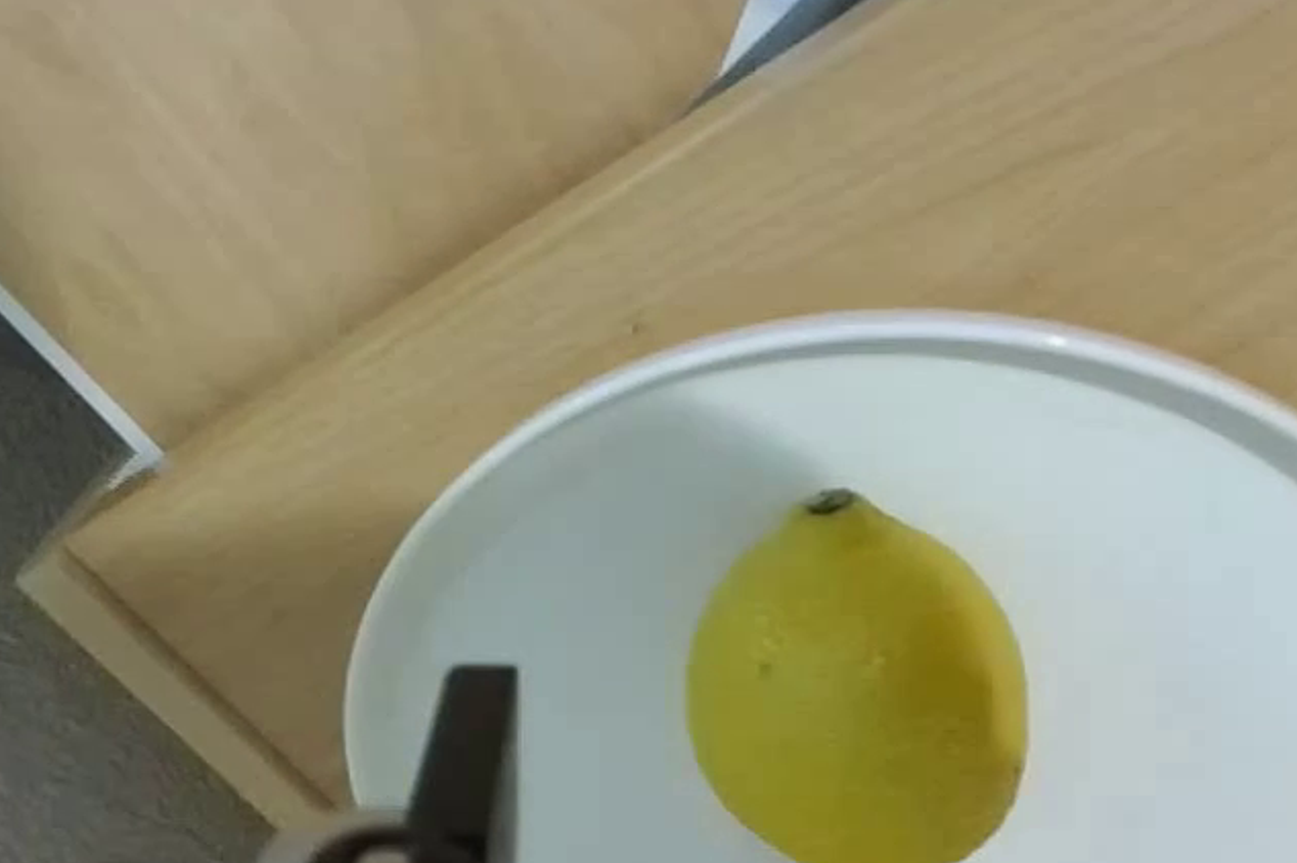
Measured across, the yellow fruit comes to 70 mm.
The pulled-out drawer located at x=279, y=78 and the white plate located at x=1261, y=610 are 237 mm apart.
